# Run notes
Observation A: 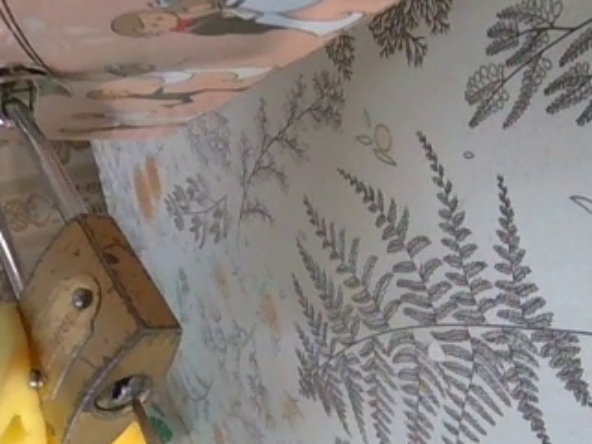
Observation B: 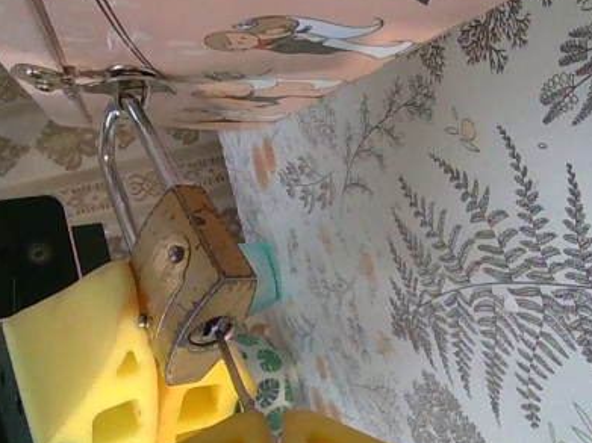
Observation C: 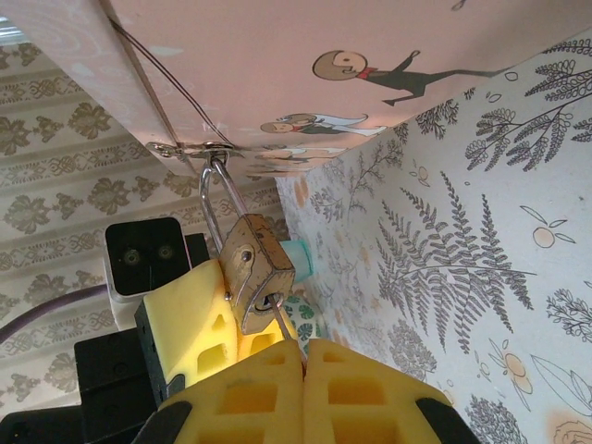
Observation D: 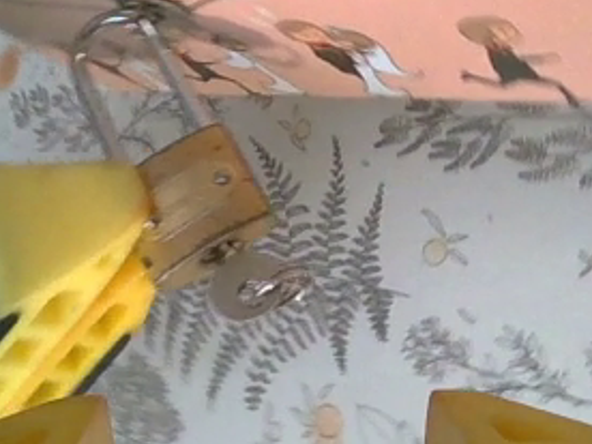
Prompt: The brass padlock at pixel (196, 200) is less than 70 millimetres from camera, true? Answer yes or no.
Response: No.

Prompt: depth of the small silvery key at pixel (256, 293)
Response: 176 millimetres.

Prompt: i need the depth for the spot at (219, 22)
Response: 203 millimetres.

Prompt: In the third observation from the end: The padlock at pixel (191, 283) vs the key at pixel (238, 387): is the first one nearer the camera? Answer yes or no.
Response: Yes.

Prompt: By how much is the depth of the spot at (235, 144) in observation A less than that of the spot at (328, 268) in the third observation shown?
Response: 143 millimetres.

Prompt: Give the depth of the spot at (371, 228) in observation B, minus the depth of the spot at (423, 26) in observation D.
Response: 117 millimetres.

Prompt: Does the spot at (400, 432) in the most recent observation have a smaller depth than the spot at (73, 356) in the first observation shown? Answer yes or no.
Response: No.

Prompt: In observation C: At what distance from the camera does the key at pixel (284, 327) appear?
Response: 127 millimetres.

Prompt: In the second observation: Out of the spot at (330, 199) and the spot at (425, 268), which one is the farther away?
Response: The spot at (330, 199).

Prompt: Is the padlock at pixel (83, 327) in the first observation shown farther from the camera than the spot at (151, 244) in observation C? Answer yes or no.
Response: No.

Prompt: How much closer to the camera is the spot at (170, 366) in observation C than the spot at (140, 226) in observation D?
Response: 58 millimetres.

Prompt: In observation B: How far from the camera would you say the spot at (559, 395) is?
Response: 182 millimetres.

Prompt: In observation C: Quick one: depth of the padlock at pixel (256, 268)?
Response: 106 millimetres.

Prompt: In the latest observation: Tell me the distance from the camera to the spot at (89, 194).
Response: 174 millimetres.

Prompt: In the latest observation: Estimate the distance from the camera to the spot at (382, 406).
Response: 264 millimetres.

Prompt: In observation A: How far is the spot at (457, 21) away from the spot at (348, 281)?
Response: 96 millimetres.

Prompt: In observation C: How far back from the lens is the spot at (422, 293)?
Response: 226 millimetres.

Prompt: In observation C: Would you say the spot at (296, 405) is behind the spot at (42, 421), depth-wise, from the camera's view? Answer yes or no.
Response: No.

